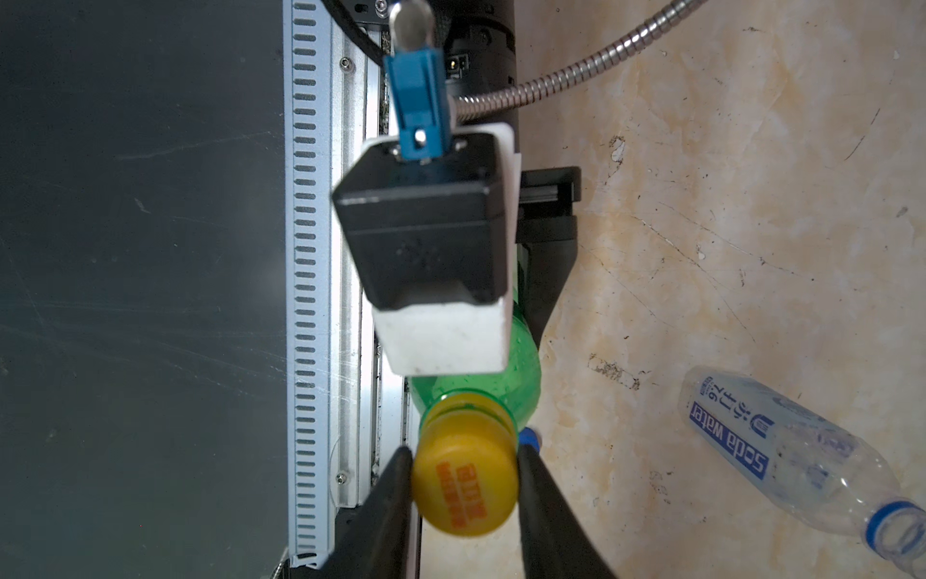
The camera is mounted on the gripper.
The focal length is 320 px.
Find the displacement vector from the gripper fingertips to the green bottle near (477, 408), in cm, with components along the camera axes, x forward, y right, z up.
(-0.6, 0.3, 1.9)

